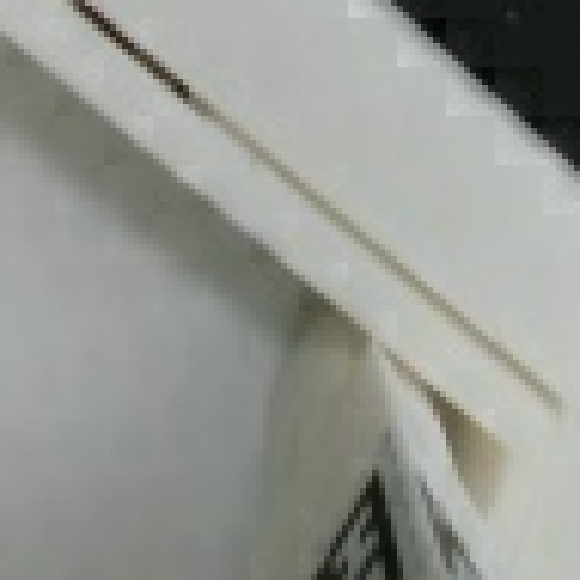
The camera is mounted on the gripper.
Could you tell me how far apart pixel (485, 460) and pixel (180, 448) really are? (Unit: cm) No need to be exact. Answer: 6
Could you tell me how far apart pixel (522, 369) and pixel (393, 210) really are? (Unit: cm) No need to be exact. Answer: 3
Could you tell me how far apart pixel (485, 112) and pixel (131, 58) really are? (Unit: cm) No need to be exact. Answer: 6
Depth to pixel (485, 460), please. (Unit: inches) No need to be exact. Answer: 7
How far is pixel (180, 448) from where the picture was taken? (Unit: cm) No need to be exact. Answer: 19
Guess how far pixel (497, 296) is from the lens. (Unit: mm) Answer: 166
